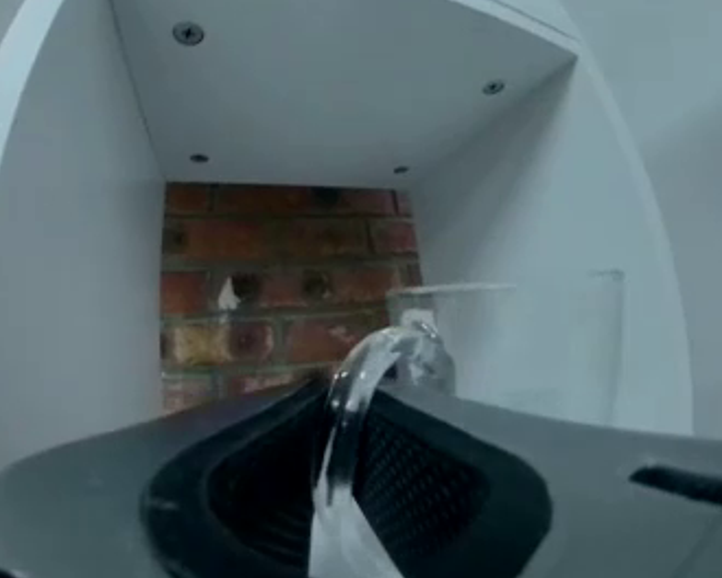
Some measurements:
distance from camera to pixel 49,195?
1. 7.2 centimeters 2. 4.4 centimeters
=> 1
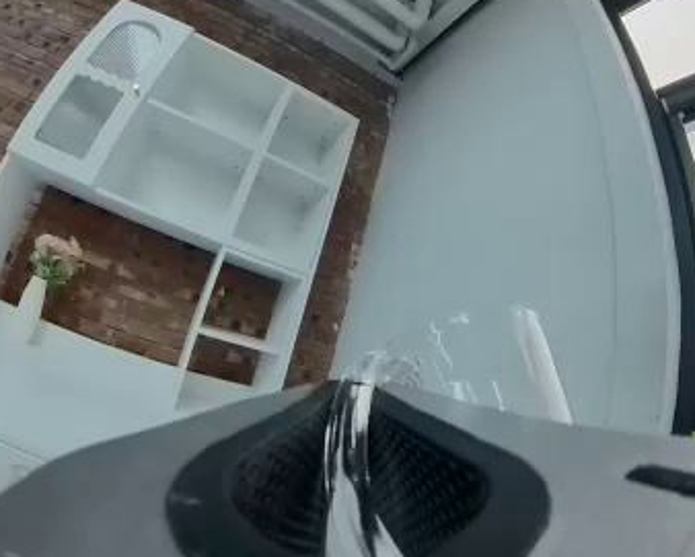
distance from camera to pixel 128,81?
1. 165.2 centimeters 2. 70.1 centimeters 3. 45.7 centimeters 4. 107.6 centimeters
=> 2
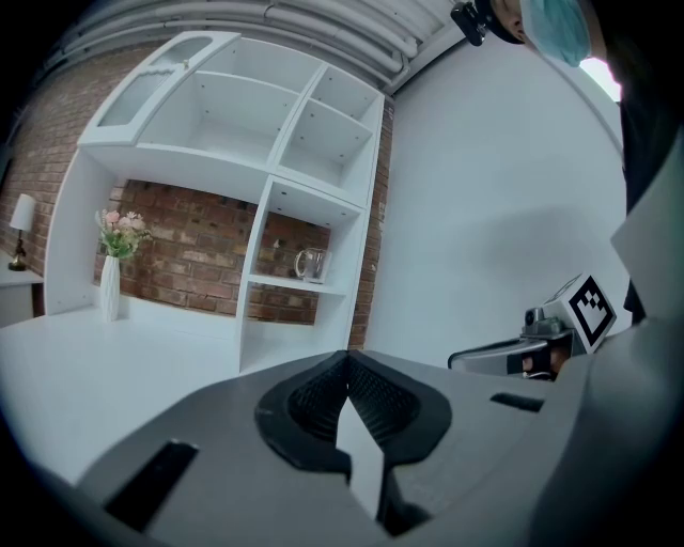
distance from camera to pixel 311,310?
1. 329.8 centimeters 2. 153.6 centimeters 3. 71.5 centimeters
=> 3
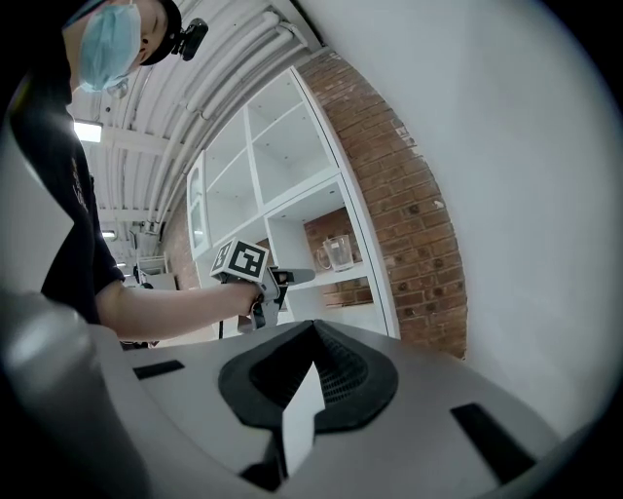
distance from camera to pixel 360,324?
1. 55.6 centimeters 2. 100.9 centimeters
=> 1
